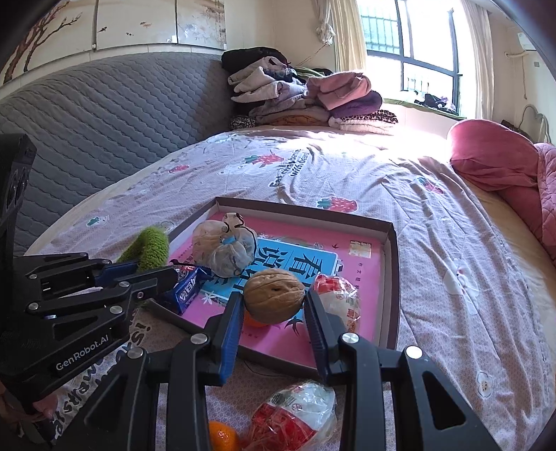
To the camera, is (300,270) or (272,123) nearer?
(300,270)

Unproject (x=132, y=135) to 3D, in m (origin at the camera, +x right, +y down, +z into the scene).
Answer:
(-0.585, -0.379, 0.679)

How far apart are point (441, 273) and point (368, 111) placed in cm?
100.7

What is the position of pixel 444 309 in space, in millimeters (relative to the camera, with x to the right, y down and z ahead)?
(193, 92, 180)

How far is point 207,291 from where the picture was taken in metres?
0.23

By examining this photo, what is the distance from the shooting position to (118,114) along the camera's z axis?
59.4cm

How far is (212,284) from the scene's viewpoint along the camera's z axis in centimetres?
24.2

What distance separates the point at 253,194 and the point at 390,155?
465 mm

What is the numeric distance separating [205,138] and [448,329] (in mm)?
1238

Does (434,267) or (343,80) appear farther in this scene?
(343,80)

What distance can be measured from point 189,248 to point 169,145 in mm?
790

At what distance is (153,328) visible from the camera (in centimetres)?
18.9

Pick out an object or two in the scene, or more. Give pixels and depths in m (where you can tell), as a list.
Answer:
- shallow cardboard box lid (391, 277): 0.215 m
- walnut (273, 299): 0.107 m
- red-and-white snack packet (339, 295): 0.160 m
- mesh drawstring pouch (225, 249)

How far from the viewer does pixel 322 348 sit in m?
0.07

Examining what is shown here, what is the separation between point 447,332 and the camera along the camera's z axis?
0.15 m

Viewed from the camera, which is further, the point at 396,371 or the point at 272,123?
the point at 272,123

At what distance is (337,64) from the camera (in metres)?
1.94

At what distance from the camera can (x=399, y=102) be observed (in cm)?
203.1
